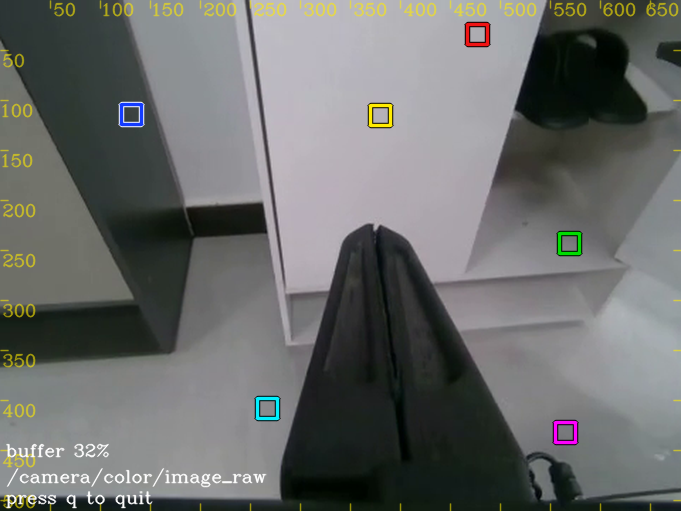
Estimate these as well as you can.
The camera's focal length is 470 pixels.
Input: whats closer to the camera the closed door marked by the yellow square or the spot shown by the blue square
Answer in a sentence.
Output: The nearer to the camera, of the closed door marked by the yellow square and the spot shown by the blue square, is the closed door marked by the yellow square.
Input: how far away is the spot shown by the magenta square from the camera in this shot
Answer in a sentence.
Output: The depth at the spot shown by the magenta square is 66.5 cm.
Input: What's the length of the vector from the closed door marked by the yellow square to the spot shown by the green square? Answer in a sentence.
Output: The distance separating the closed door marked by the yellow square and the spot shown by the green square is roughly 40.8 cm.
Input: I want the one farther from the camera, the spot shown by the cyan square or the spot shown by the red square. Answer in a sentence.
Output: When the spot shown by the cyan square and the spot shown by the red square are compared by camera distance, the farther is the spot shown by the cyan square.
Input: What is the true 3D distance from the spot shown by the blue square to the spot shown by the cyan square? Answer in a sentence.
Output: The Euclidean distance from the spot shown by the blue square to the spot shown by the cyan square measures 46.4 cm.
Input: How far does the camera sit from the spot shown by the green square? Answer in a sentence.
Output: The spot shown by the green square has a depth from the camera of 70.6 cm.
